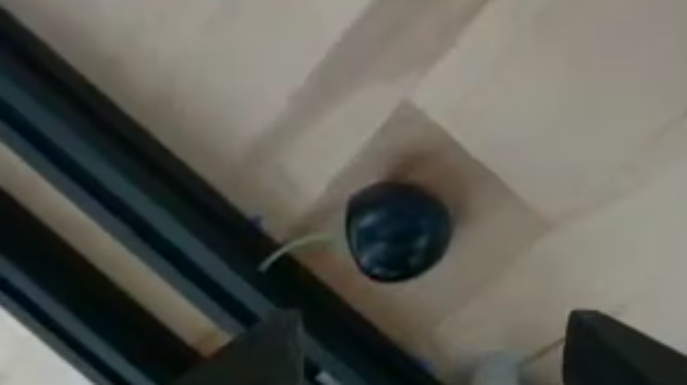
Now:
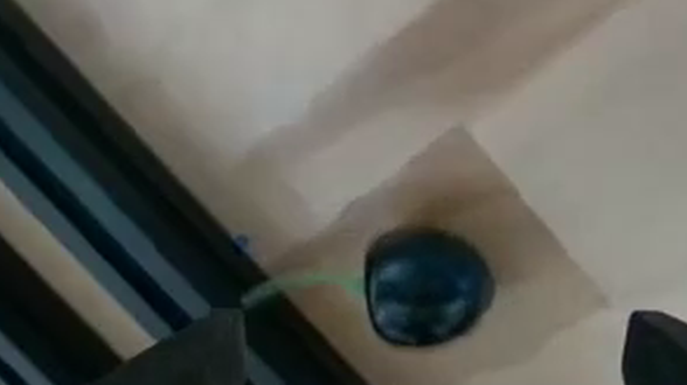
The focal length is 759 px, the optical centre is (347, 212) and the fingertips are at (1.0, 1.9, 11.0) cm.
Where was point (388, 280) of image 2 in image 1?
[366, 227]
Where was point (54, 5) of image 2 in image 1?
[89, 54]
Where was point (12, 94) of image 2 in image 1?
[63, 124]
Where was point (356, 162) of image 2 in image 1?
[333, 141]
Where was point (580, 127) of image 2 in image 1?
[498, 84]
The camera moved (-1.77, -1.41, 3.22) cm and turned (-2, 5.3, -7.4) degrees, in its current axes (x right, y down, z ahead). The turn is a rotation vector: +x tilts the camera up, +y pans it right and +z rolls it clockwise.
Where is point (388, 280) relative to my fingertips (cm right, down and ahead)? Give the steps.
In image 1: (366, 227)
Lens distortion: small
With the camera's turn undone = (366, 227) rotated by (2, -5.3, 7.4) degrees = (296, 198)
Parallax in x = 296 - 388 = -92 px
Pixels from centre = 296 - 347 = -51 px
Depth = (focal length * move right - pixels from centre * move ahead) / parallax = (759 * (-1.77) - (-51) * 3.22) / (-92) = (-1343.43 - (-164.22)) / (-92) = -1179.21 / (-92) = 12.8 cm
Right of the camera = (x - centre x) * depth / focal length = (388 - 347) * 12.8 / 759 = 0.7 cm
Down from the camera = (y - centre y) * depth / focal length = (280 - 212) * 12.8 / 759 = 1.1 cm
From the fingertips = (right, down, depth) - fingertips = (0.7, 1.1, 12.8) - (1.0, 1.9, 11.0) = (-0.3, -0.8, 1.8) cm
Would the fingertips close on that exact spot? no
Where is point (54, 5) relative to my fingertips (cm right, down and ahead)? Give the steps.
In image 1: (89, 54)
Lens distortion: small
With the camera's turn undone = (89, 54) rotated by (2, -5.3, 7.4) degrees = (31, -18)
Parallax in x = 31 - 54 = -23 px
Pixels from centre = 31 - 347 = -316 px
Depth = (focal length * move right - pixels from centre * move ahead) / parallax = (759 * (-1.77) - (-316) * 3.22) / (-23) = (-1343.43 - (-1017.52)) / (-23) = -325.91 / (-23) = 14.2 cm
Right of the camera = (x - centre x) * depth / focal length = (54 - 347) * 14.2 / 759 = -5.5 cm
Down from the camera = (y - centre y) * depth / focal length = (5 - 212) * 14.2 / 759 = -3.9 cm
From the fingertips = (right, down, depth) - fingertips = (-5.5, -3.9, 14.2) - (1.0, 1.9, 11.0) = (-6.5, -5.8, 3.2) cm
Would the fingertips close on that exact spot? no
